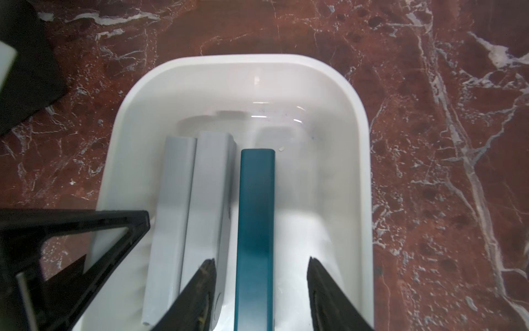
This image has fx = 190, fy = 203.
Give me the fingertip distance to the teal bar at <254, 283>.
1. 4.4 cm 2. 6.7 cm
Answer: 1.
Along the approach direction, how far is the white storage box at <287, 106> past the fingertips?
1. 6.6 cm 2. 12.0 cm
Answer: 2.
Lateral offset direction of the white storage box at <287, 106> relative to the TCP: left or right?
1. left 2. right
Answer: 2.
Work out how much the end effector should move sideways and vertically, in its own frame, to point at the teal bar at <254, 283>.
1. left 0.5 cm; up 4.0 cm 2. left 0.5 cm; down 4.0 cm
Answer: 2.
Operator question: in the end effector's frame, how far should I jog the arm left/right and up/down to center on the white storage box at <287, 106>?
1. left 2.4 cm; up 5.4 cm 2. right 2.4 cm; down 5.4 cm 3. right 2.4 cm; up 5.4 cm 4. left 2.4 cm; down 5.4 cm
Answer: 3.
